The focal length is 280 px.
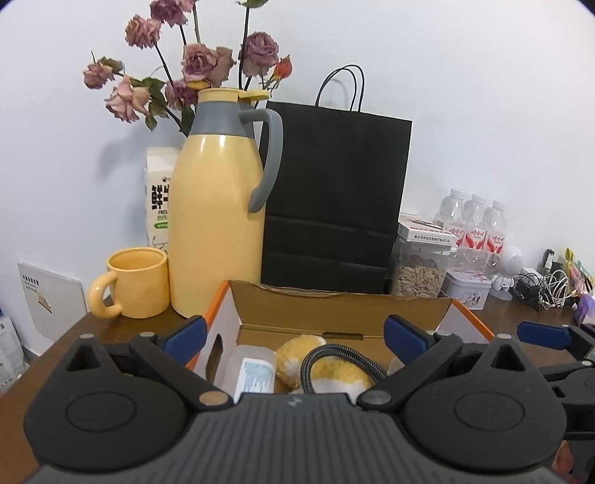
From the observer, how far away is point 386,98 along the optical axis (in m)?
0.496

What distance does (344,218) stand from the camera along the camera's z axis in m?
0.467

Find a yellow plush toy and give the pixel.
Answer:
(298, 354)

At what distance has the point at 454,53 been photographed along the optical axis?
1.452ft

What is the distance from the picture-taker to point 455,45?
435 millimetres

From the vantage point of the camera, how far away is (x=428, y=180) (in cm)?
54.3

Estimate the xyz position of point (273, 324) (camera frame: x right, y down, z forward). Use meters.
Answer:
(-0.031, 0.101, 0.364)

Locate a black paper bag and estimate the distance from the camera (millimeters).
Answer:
(335, 194), 458 millimeters

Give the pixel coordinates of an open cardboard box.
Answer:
(346,309)

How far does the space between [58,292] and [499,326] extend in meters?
1.224

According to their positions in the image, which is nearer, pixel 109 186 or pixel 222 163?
pixel 222 163

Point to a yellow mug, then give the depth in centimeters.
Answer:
(134, 283), 32.3 centimeters

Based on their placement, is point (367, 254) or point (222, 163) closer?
point (222, 163)

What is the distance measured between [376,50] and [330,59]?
0.105 meters

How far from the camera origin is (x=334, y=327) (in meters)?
0.368

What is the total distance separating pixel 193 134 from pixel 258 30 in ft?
1.169

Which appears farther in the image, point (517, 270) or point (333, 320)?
point (517, 270)

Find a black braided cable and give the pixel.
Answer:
(335,354)

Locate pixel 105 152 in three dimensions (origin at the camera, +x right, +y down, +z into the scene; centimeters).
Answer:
(-48.1, -24.2, 55.0)

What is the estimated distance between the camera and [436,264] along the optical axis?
0.464 meters

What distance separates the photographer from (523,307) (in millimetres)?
501

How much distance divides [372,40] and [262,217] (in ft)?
1.514

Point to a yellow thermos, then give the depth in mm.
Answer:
(219, 209), 322 mm
